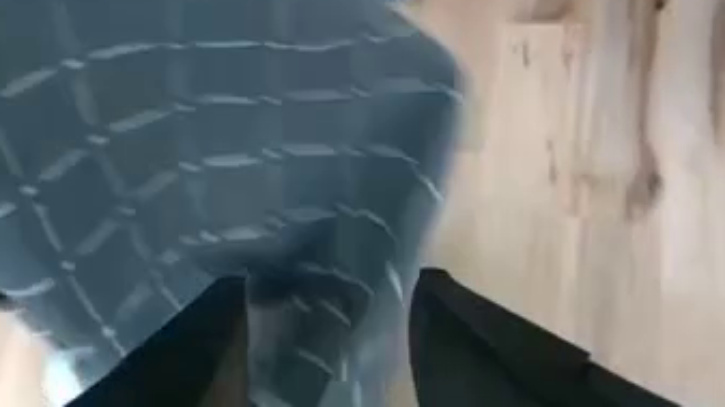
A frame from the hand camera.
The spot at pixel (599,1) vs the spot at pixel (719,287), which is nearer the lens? The spot at pixel (719,287) is nearer the lens.
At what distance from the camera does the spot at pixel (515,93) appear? The depth is 39.0cm.
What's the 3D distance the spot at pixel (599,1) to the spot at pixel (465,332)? I get 35.4cm.
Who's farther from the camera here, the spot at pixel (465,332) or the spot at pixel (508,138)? the spot at pixel (508,138)
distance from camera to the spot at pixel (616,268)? 35.3cm, roughly.
